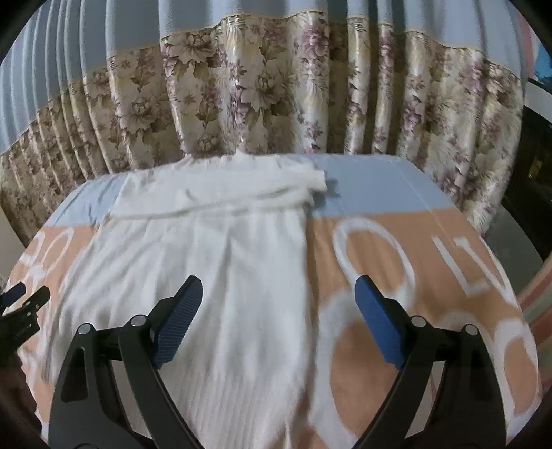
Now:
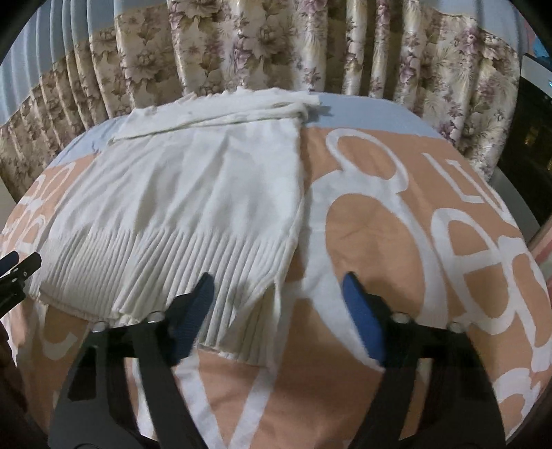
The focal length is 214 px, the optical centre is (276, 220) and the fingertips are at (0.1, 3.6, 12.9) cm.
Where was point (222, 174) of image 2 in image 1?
[228, 298]
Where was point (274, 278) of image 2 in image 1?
[285, 423]
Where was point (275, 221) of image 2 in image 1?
[285, 367]
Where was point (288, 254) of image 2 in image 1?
[297, 402]
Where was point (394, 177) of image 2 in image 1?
[401, 287]
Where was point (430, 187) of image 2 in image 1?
[436, 290]
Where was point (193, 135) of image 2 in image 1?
[193, 230]
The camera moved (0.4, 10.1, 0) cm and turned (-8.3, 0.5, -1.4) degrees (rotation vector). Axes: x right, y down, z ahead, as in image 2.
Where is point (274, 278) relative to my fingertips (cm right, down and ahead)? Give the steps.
Same point in image 1: (285, 423)
Lens distortion: too large to triangulate
Depth ≈ 13.6 cm
Right of the camera = (x - centre x) * depth / focal length = (274 - 276) * 13.6 / 214 = -0.1 cm
Down from the camera = (y - centre y) * depth / focal length = (278 - 220) * 13.6 / 214 = 3.7 cm
Offset = (right, down, depth) - fingertips = (-0.1, 3.7, 13.6) - (0.1, 3.6, 12.9) = (-0.2, 0.1, 0.7) cm
Would closing now pinch that exact spot? maybe
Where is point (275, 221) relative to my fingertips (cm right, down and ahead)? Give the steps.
Same point in image 1: (285, 367)
Lens distortion: too large to triangulate
Depth ≈ 17.1 cm
Right of the camera = (x - centre x) * depth / focal length = (275 - 276) * 17.1 / 214 = -0.1 cm
Down from the camera = (y - centre y) * depth / focal length = (221 - 220) * 17.1 / 214 = 0.1 cm
Offset = (right, down, depth) - fingertips = (-0.1, 0.1, 17.1) - (0.1, 3.6, 12.9) = (-0.2, -3.5, 4.2) cm
Would closing now pinch that exact spot? no
